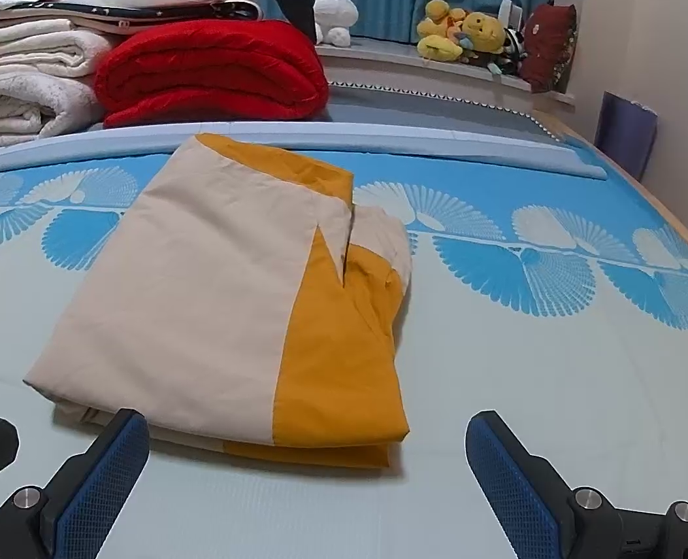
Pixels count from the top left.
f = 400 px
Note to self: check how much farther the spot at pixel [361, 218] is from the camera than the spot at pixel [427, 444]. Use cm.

16.6 centimeters.

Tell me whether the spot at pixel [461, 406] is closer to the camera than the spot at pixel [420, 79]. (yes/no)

Yes.

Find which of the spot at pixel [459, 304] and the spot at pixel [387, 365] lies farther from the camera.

The spot at pixel [459, 304].

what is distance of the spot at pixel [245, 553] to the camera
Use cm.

22.2 centimeters.

